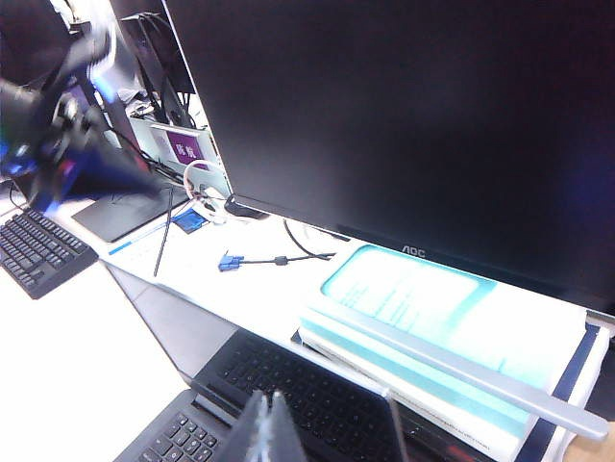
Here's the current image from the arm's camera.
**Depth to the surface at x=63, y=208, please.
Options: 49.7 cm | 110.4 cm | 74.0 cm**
110.4 cm

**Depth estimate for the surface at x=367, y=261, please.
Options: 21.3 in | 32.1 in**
21.3 in

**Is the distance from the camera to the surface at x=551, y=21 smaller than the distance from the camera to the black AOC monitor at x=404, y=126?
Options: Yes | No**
Yes

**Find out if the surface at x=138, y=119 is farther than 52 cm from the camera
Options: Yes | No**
Yes

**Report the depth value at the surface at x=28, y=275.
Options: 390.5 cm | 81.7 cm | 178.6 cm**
81.7 cm

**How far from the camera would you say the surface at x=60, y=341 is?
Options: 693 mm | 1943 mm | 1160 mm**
693 mm

